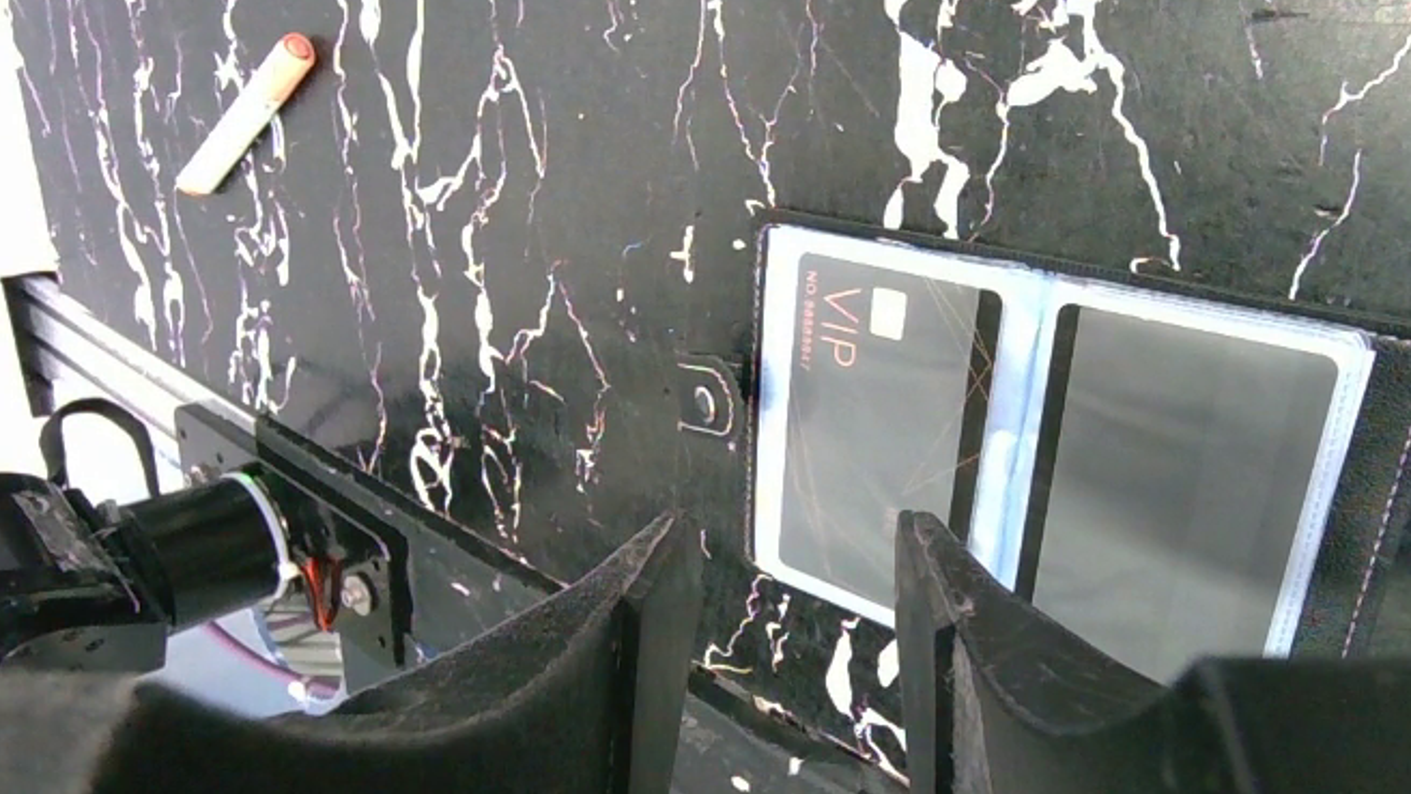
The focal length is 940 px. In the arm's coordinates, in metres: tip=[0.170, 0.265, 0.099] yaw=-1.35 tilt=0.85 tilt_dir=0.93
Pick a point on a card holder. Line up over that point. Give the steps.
Card holder: at (968, 366)
Going straight down, the gripper lands at: (999, 428)
Gap right in the picture ≈ -0.007 m
Gap up in the picture ≈ 0.013 m
Picture right, in the arm's axes = (cos(yaw), sin(yaw)) = (cos(-1.35), sin(-1.35)) = (0.219, -0.976)
Picture up, in the arm's axes = (-sin(yaw), cos(yaw)) = (0.976, 0.219)
Move = gap right × picture right + gap up × picture up = -0.007 × (0.219, -0.976) + 0.013 × (0.976, 0.219) = (0.011, 0.010) m
Goal = tip + move = (0.170, 0.265) + (0.011, 0.010) = (0.181, 0.275) m
Length of the move = √(0.011² + 0.010²) = 0.015 m
Already lined up (within 0.02 m)? 0.015 < 0.02, so yes
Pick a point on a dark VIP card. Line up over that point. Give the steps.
Dark VIP card: at (893, 330)
Going straight down, the gripper lands at: (999, 428)
Gap right in the picture ≈ -0.026 m
Gap up in the picture ≈ 0.019 m
Picture right, in the arm's axes = (cos(yaw), sin(yaw)) = (cos(-1.35), sin(-1.35)) = (0.219, -0.976)
Picture up, in the arm's axes = (-sin(yaw), cos(yaw)) = (0.976, 0.219)
Move = gap right × picture right + gap up × picture up = -0.026 × (0.219, -0.976) + 0.019 × (0.976, 0.219) = (0.013, 0.030) m
Goal = tip + move = (0.170, 0.265) + (0.013, 0.030) = (0.183, 0.295) m
Length of the move = √(0.013² + 0.030²) = 0.033 m
Already lined up (within 0.02 m)? 0.033 ≥ 0.02, so no
